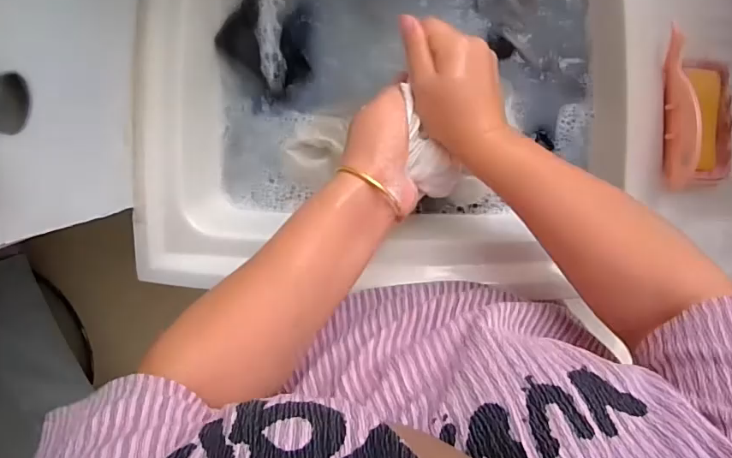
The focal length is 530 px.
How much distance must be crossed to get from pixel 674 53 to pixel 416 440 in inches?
16.67

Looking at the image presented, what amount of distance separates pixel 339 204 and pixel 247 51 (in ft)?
0.907

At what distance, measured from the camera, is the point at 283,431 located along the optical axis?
26.1 centimetres

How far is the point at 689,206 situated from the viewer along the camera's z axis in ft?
1.636

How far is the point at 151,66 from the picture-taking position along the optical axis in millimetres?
492

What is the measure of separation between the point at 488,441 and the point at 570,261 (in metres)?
0.169

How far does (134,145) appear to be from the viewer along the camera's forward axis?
1.669ft

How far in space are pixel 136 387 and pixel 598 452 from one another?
0.280 m

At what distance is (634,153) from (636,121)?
33 mm

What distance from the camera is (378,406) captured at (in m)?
0.345

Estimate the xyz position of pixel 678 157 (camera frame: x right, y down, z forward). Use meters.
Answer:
(0.308, -0.056, 0.451)

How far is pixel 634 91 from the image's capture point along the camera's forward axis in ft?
1.534

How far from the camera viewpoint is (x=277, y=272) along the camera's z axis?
1.249 ft

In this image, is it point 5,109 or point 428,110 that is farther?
point 428,110

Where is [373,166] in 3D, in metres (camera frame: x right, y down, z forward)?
(0.006, -0.047, 0.398)

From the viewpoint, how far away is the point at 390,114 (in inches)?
16.19

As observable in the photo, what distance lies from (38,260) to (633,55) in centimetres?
175.3

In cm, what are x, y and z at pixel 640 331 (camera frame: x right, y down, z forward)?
(19.6, 8.3, 34.0)

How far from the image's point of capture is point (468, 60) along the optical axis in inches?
16.15
